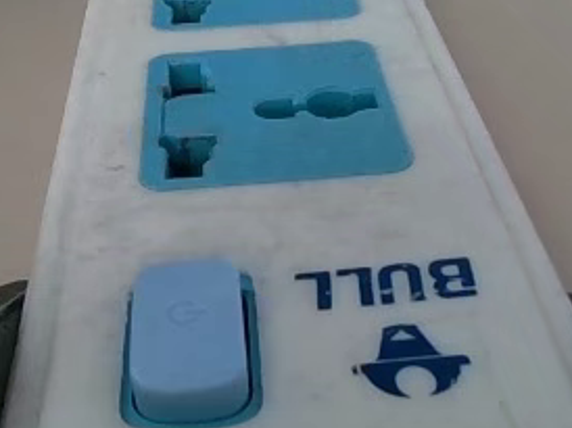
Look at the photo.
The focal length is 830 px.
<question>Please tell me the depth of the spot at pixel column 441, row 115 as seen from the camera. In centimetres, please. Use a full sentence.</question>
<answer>In camera coordinates, the spot at pixel column 441, row 115 has a depth of 10.7 centimetres.</answer>
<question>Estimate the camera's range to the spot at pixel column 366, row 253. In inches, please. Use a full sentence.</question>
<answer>The camera sees the spot at pixel column 366, row 253 at a depth of 3.3 inches.</answer>
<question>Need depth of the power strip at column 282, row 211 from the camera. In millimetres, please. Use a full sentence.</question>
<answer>The estimated depth of the power strip at column 282, row 211 from the camera is 90 millimetres.</answer>
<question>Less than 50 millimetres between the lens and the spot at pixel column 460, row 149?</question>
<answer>Nope</answer>
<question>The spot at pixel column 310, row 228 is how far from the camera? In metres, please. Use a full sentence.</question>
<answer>In camera coordinates, the spot at pixel column 310, row 228 has a depth of 0.088 metres.</answer>
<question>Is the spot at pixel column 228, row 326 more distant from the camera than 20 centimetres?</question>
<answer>Nope</answer>
